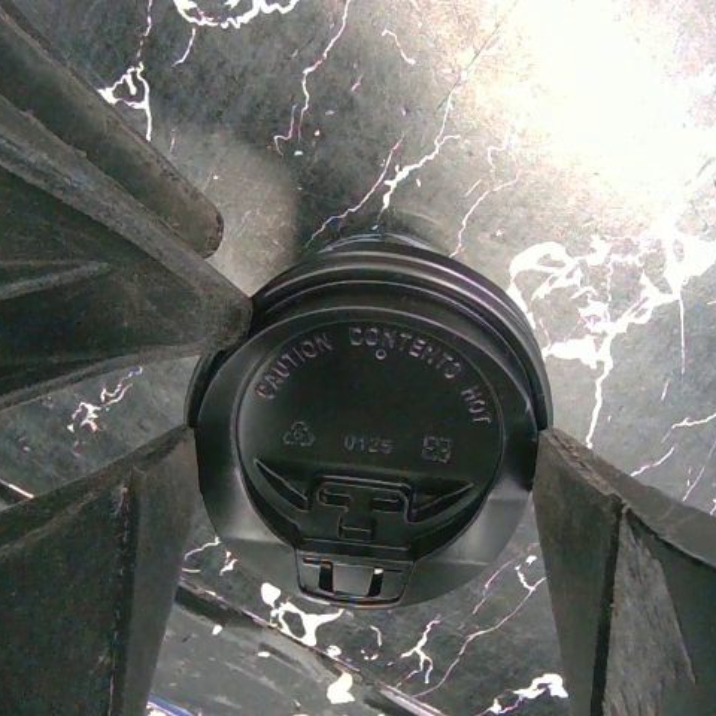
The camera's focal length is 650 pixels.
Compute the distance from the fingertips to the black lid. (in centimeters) 1.1 cm
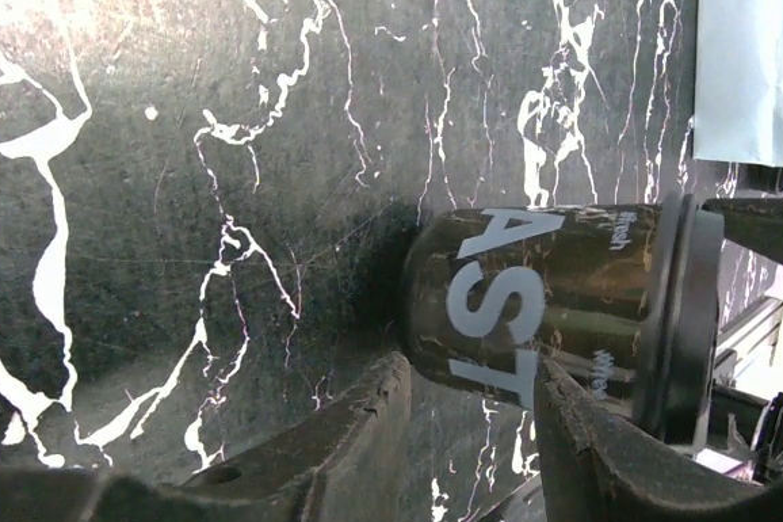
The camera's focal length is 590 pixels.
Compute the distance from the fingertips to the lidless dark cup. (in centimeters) 4.1 cm
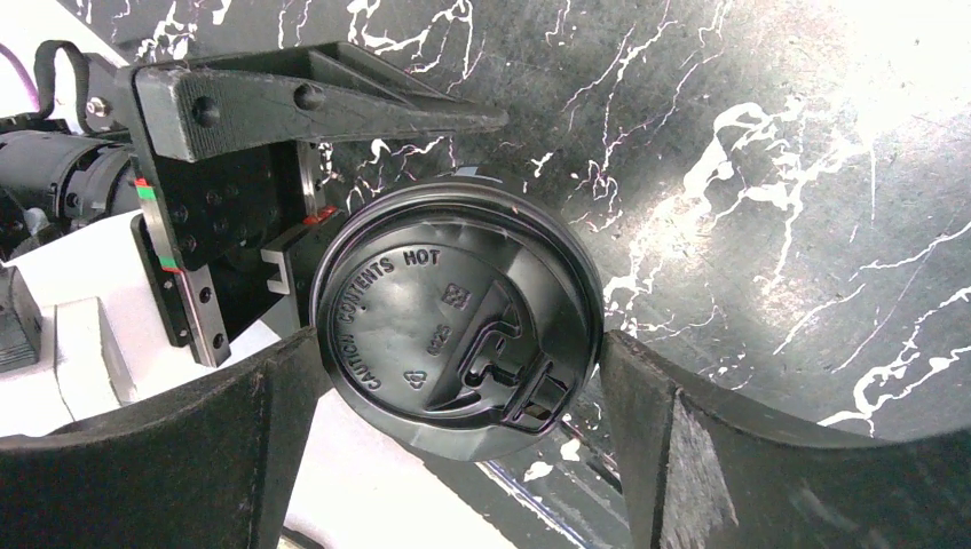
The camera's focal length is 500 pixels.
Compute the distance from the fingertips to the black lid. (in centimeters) 1.6 cm
